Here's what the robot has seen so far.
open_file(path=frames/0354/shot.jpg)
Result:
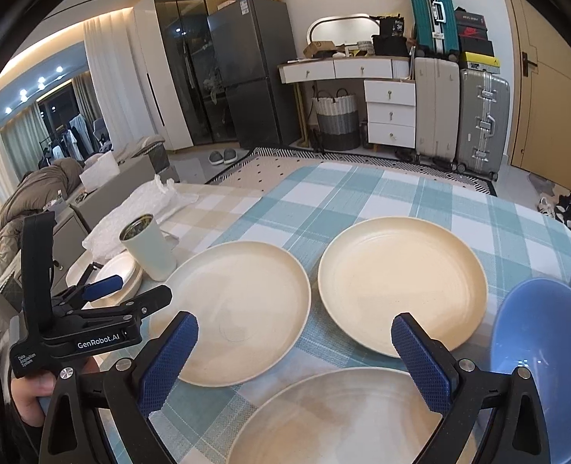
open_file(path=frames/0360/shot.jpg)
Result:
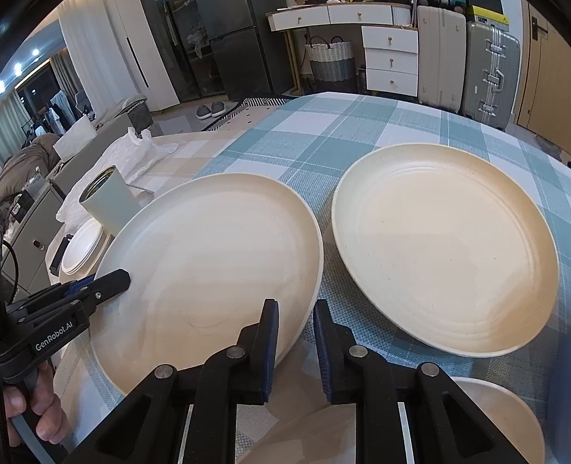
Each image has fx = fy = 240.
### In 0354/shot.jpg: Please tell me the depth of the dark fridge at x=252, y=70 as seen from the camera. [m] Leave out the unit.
1.8

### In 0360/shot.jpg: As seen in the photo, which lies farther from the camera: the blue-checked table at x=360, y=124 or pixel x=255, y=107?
pixel x=255, y=107

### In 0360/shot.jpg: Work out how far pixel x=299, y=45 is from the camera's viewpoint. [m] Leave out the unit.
1.5

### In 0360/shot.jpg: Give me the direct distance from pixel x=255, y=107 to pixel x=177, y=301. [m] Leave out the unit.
2.0

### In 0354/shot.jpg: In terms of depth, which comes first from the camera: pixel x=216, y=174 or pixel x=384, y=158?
pixel x=384, y=158

